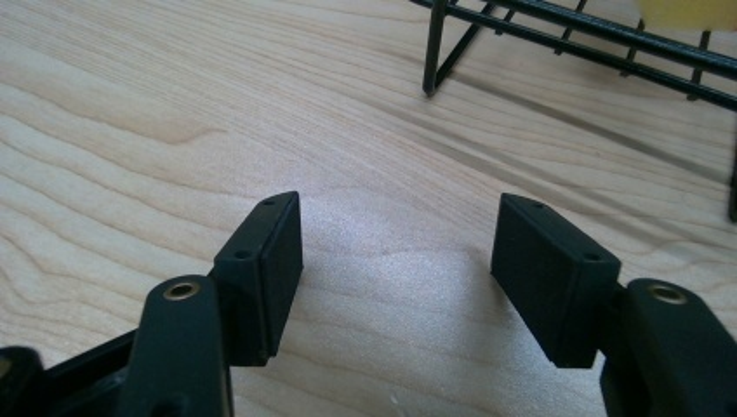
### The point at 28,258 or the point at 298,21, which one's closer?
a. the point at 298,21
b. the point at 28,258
b

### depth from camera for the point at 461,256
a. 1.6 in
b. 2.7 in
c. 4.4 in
c

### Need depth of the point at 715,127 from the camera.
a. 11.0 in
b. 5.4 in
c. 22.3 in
b

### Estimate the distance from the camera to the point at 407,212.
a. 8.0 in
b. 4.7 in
b

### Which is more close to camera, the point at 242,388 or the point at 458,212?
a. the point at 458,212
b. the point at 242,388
b

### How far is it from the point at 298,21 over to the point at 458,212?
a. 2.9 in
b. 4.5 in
b

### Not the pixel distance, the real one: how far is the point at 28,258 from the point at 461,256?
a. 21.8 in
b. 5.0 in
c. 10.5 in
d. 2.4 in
b

